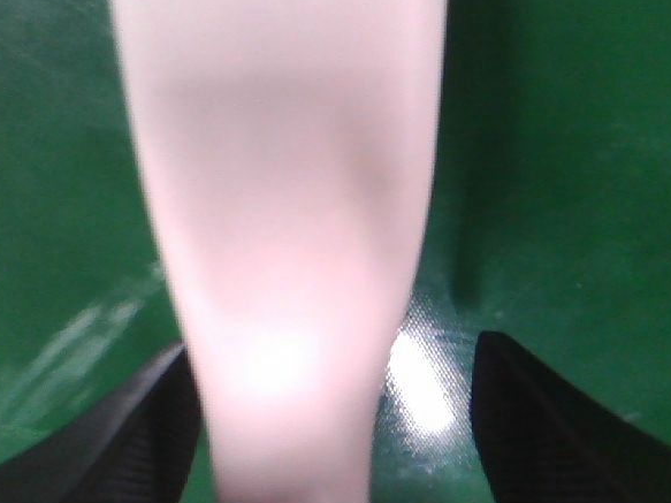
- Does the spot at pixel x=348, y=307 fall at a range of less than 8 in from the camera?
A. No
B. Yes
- B
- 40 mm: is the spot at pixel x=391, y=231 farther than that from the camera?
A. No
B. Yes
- B
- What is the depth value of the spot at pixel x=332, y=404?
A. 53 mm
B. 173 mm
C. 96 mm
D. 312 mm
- C
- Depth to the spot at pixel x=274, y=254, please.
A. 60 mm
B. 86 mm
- B
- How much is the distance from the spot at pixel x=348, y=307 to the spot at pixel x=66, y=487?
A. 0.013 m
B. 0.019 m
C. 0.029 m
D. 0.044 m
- D
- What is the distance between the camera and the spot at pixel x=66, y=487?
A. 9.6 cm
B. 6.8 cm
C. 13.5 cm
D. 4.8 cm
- B
